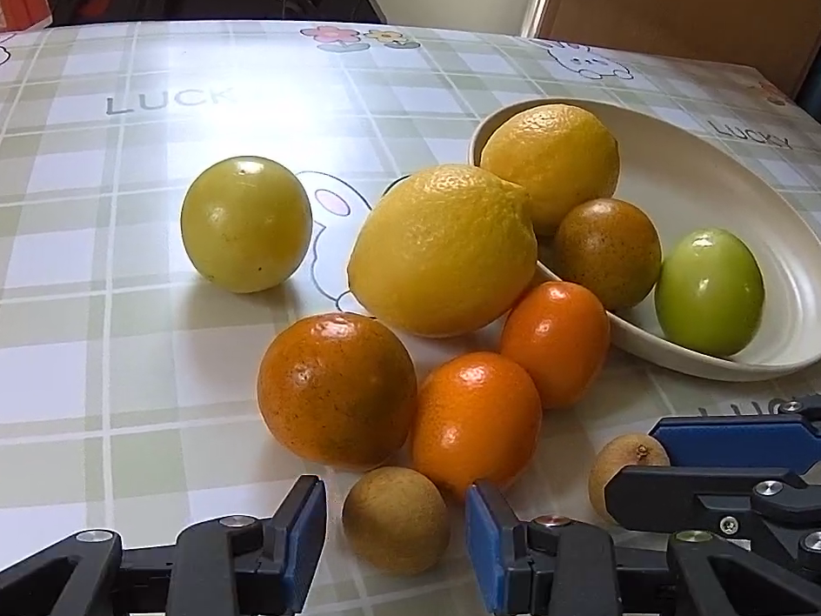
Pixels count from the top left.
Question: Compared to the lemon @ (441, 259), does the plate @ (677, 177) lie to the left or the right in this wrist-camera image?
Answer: right

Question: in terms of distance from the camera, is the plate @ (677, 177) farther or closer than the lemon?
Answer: farther

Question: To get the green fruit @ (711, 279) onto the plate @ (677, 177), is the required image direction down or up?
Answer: up

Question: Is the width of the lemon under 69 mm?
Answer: Yes.

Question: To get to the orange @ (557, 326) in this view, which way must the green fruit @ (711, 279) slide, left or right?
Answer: left

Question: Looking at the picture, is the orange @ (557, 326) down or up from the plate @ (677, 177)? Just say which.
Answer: down

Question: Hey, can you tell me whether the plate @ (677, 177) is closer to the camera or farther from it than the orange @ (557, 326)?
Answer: farther

